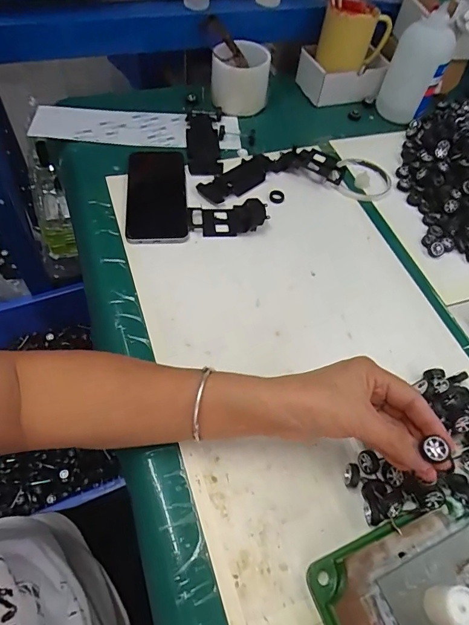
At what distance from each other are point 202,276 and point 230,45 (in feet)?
1.302

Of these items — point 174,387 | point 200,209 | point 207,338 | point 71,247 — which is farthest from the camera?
point 71,247

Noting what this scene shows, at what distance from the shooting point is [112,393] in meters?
0.314

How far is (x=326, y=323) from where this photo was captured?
0.451 m

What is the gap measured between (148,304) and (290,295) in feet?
0.517

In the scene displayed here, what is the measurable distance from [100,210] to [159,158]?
0.150 m

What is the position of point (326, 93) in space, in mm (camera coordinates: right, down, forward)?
(150, -357, 669)

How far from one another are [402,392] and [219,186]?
35.9 centimetres

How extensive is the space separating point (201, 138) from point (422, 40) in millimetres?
347

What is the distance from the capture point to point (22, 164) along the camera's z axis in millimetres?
1130

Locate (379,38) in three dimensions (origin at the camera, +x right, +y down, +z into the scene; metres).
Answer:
(0.228, -0.430, 0.646)

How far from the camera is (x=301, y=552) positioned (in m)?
0.328

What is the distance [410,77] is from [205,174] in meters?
0.359

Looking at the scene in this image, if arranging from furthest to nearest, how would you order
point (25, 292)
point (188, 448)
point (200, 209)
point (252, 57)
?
point (25, 292) → point (252, 57) → point (200, 209) → point (188, 448)

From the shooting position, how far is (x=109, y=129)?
1.959 ft

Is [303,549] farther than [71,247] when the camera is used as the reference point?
No

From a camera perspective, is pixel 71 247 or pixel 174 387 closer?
pixel 174 387

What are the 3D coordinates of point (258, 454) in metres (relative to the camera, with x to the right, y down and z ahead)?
(0.022, 0.126, 0.364)

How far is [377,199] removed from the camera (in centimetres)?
56.4

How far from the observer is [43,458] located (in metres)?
0.887

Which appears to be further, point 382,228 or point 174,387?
point 382,228

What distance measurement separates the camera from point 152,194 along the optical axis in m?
0.695

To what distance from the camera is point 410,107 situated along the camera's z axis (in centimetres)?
64.7
